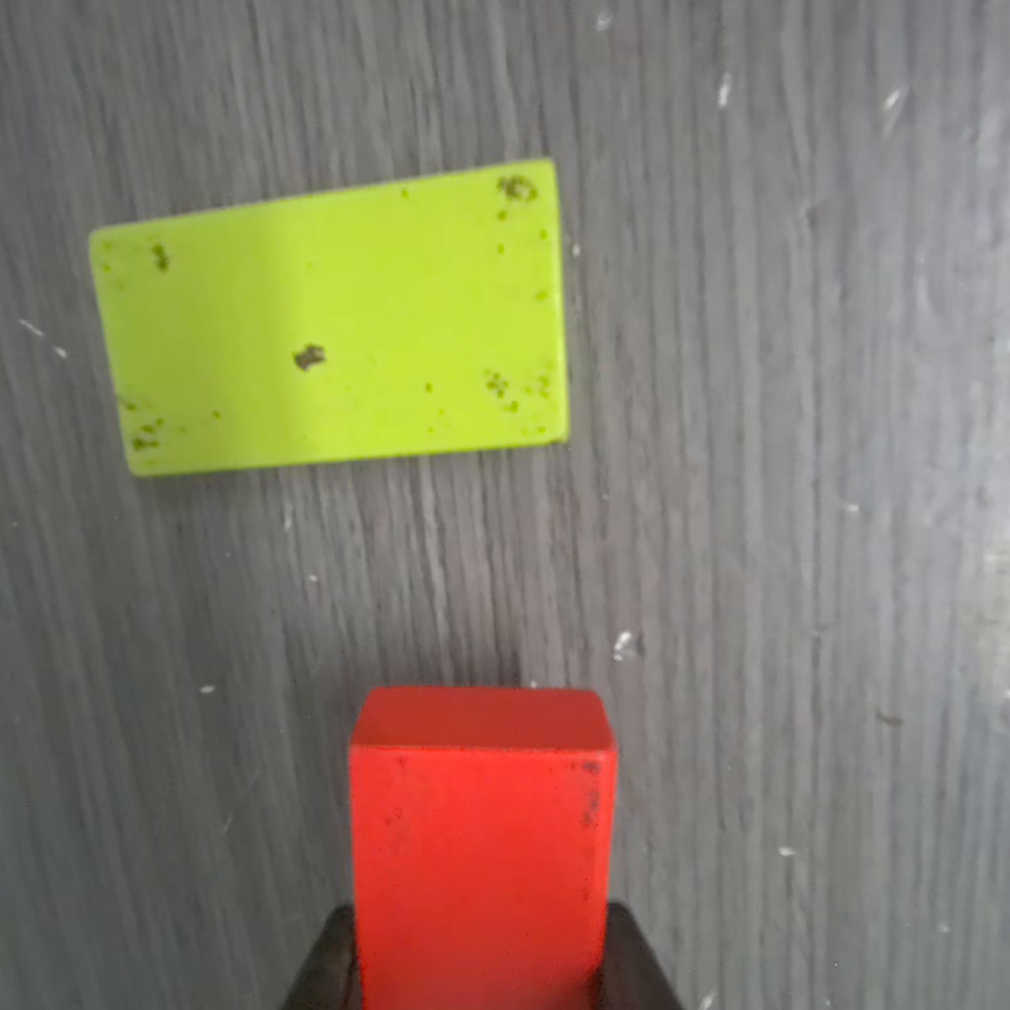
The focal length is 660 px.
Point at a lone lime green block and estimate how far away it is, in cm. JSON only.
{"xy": [332, 318], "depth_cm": 8.0}
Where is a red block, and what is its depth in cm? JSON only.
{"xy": [478, 876], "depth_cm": 7.7}
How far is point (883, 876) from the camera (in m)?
0.10
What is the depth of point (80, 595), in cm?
11.1
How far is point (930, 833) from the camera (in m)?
0.10
